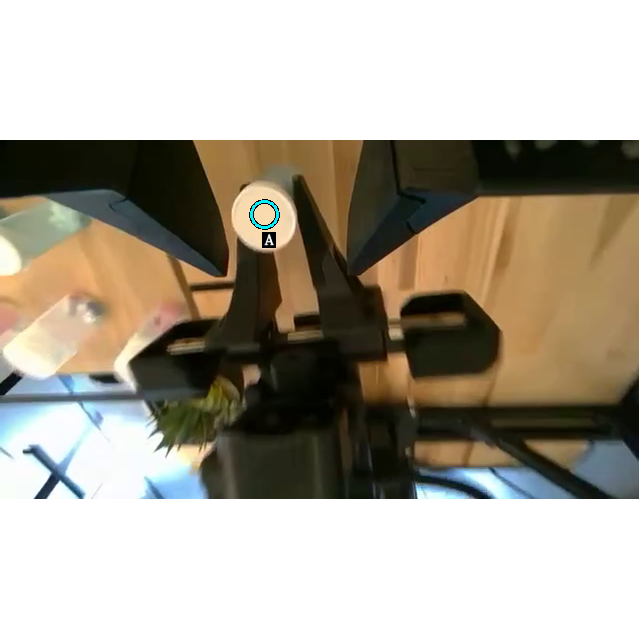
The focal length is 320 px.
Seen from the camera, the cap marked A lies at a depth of 132 mm.
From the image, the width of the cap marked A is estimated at 27 mm.
